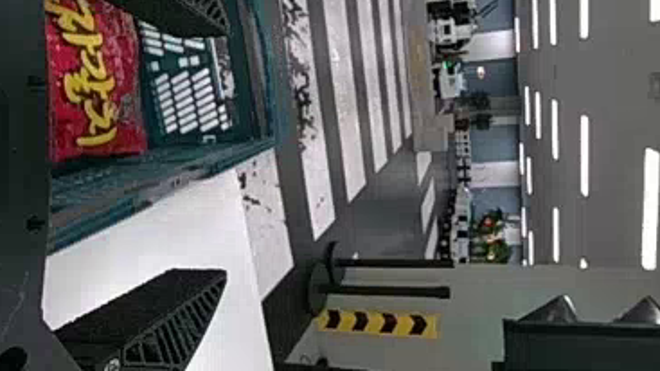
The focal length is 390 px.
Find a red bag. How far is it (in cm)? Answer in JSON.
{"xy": [96, 117], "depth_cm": 32.8}
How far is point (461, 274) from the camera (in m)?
2.925
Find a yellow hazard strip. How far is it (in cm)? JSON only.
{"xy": [416, 325], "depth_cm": 237.8}
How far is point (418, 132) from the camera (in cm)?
655.1
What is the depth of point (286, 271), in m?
2.221
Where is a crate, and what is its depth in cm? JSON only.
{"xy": [214, 121], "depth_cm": 42.1}
